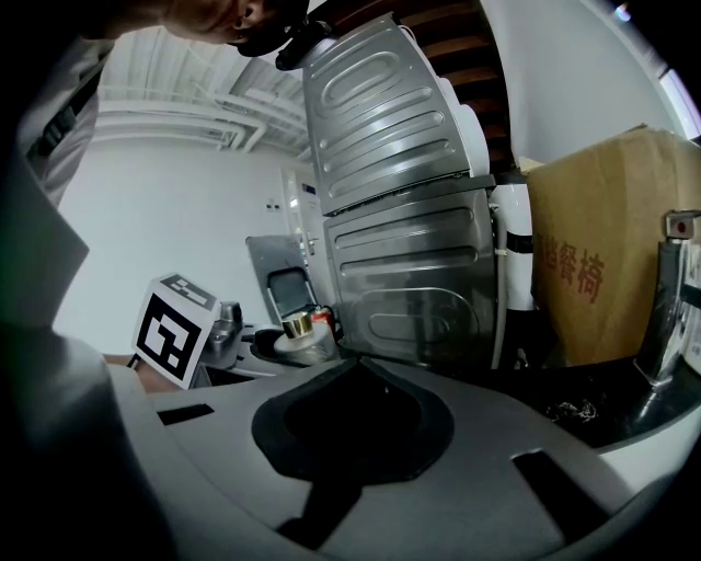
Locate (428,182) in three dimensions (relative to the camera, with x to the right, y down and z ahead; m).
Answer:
(0.179, -0.239, 0.354)

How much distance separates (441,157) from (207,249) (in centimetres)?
181.3

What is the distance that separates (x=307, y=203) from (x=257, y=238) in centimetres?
94.8

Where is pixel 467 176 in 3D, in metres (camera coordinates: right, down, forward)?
(0.261, -0.241, 0.309)

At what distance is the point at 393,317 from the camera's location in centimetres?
49.3

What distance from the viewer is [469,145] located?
0.942ft

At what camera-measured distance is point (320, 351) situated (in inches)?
5.75

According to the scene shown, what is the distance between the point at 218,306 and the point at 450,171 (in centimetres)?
48.9

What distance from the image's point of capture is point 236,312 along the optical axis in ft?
0.491

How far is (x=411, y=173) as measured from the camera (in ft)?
1.203

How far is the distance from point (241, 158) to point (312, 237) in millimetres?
1334

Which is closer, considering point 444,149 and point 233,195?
point 444,149

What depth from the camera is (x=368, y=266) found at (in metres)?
0.502

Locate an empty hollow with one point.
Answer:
[356,422]

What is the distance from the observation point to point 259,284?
1.436m

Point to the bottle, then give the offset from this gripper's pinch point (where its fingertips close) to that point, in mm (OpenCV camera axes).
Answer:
(298,334), offset (-51, 2, 49)

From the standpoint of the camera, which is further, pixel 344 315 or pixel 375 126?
pixel 344 315

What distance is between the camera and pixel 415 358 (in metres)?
0.482

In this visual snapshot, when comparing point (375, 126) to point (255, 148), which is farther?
point (255, 148)
